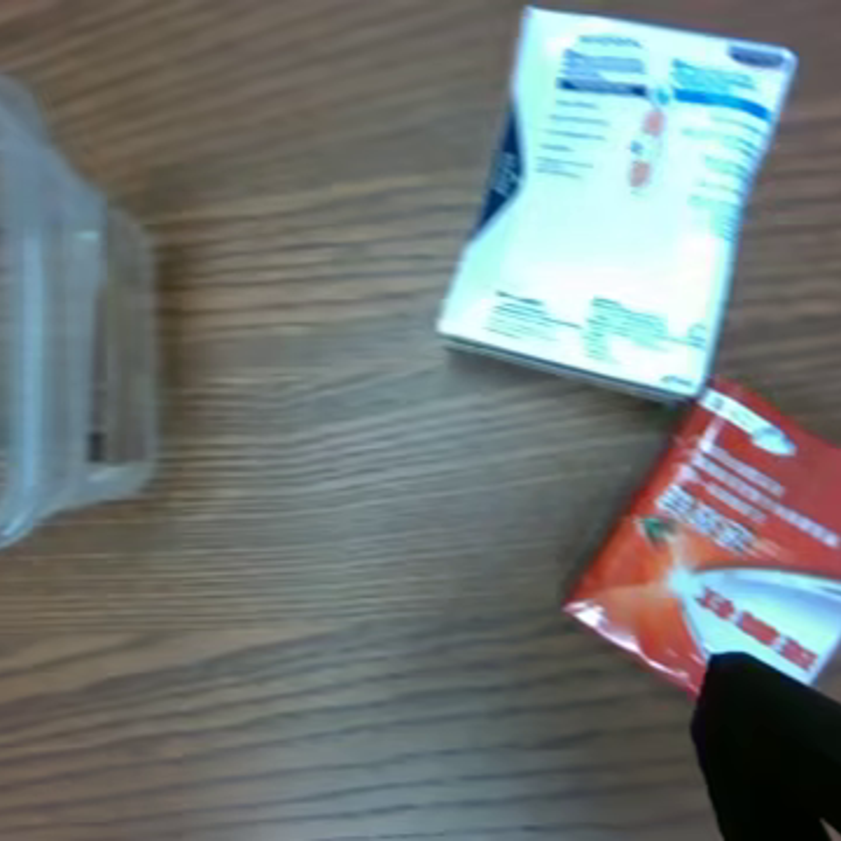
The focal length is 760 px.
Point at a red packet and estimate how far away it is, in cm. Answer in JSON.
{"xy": [751, 543], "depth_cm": 22.6}
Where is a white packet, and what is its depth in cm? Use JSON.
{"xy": [627, 199], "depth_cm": 23.1}
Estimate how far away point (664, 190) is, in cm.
22.7
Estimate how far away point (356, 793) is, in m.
0.277
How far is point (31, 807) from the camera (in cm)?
30.4
